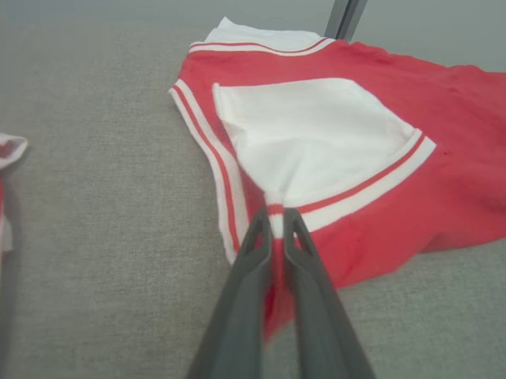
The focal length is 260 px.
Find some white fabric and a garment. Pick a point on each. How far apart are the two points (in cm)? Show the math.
White fabric: pixel (317, 135), depth: about 16.9 cm
Garment: pixel (420, 159), depth: about 17.6 cm
Offset across the image: about 7.2 cm
Depth offset = 17.6 - 16.9 = 0.7 cm
Distance = sqrt(offset across the image^2 + depth offset^2) = sqrt(7.2^2 + 0.7^2) = 7.2 cm
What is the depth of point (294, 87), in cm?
19.0
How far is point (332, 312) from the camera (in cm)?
6.4
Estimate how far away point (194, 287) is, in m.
0.125
